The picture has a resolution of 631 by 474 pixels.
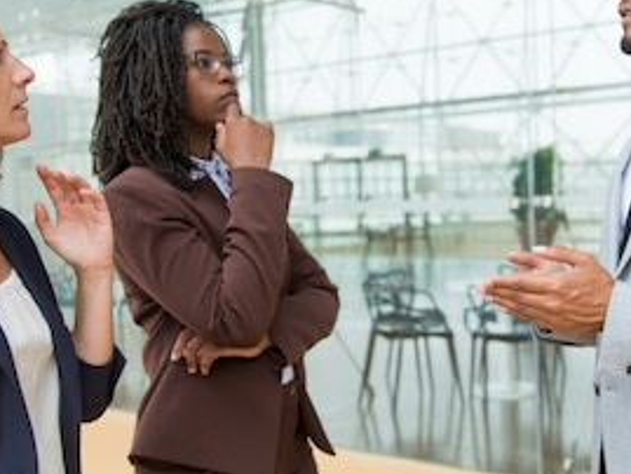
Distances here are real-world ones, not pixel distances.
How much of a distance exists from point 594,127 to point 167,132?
121 inches

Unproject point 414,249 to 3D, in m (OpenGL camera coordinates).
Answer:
(0.50, -0.07, -4.96)

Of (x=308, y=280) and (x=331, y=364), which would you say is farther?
(x=331, y=364)

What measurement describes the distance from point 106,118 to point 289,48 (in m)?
3.84

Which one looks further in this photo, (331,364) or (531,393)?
(331,364)

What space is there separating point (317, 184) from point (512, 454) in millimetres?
1788

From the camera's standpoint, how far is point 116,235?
1615 mm

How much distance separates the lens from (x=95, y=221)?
5.00 feet

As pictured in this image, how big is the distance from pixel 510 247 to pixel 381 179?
2.66 feet

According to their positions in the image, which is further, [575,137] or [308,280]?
[575,137]

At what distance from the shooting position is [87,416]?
146 centimetres

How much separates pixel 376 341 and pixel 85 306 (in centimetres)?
389

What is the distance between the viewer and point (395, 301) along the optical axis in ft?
16.8

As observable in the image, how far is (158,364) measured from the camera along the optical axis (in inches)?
66.6

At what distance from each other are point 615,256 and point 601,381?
20 centimetres

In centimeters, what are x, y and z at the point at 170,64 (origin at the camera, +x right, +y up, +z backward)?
(-25, 29, -169)

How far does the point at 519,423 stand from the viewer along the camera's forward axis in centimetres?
465

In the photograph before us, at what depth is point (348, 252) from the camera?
527 centimetres

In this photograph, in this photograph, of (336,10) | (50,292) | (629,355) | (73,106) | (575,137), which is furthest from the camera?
(73,106)

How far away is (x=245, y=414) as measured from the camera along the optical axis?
161 centimetres

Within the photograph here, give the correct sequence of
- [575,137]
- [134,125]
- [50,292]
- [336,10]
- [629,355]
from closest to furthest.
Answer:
1. [629,355]
2. [50,292]
3. [134,125]
4. [575,137]
5. [336,10]

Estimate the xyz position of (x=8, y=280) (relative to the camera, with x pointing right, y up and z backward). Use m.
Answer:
(-0.41, -0.06, -1.33)

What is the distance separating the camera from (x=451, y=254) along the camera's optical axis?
4.80 metres
